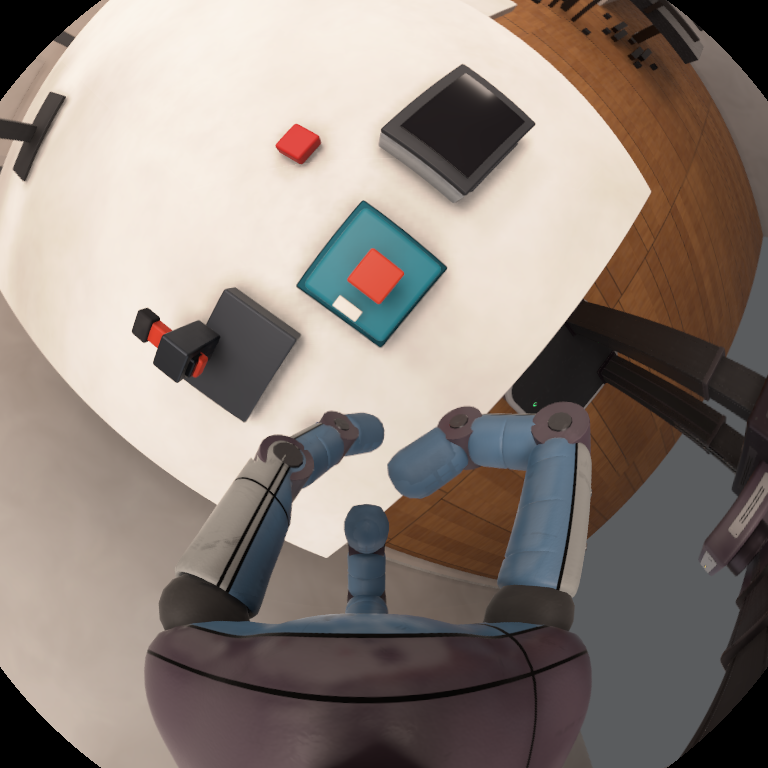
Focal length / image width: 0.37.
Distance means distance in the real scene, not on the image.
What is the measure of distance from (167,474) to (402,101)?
1.643 metres

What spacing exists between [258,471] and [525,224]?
51.1 centimetres

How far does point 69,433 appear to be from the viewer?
0.754 metres

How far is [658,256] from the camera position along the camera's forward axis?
1.084 m

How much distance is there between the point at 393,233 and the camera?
0.320 meters

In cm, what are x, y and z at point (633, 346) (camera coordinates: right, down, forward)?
(74.3, -11.2, 62.4)

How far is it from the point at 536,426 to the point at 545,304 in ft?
1.559

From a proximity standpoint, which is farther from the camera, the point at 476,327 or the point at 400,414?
the point at 400,414

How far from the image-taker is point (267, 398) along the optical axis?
479 millimetres

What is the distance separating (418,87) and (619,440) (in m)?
2.317

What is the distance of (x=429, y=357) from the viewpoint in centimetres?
47.2

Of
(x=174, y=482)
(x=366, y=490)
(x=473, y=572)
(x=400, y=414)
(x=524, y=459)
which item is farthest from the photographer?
(x=473, y=572)

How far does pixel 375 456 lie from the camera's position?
0.542 meters

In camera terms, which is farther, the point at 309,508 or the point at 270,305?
the point at 309,508

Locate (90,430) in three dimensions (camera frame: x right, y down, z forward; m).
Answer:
(-1.446, 0.229, 0.872)

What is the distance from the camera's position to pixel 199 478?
21.32 inches

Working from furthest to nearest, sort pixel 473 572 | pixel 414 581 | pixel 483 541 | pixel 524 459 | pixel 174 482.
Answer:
pixel 473 572 > pixel 483 541 > pixel 414 581 > pixel 174 482 > pixel 524 459

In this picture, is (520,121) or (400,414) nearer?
(520,121)

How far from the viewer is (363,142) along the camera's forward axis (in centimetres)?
32.8

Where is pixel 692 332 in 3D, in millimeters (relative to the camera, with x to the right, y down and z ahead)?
(2457, -410, 1307)

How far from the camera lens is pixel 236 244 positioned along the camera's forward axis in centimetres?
37.4

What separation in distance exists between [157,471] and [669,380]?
3396 mm

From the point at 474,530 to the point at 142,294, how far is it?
2120 millimetres
